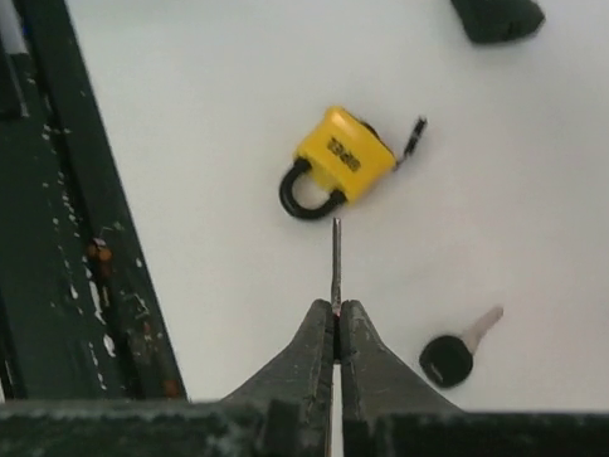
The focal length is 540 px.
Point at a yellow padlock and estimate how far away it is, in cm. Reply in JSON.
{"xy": [340, 161], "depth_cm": 29.2}
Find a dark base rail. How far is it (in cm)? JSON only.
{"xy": [54, 134], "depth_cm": 28.9}
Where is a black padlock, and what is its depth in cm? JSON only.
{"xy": [492, 1], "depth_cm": 37.1}
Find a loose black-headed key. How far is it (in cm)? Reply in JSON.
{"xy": [451, 355], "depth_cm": 28.2}
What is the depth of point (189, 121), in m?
0.310
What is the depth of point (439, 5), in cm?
39.3
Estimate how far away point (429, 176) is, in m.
0.333
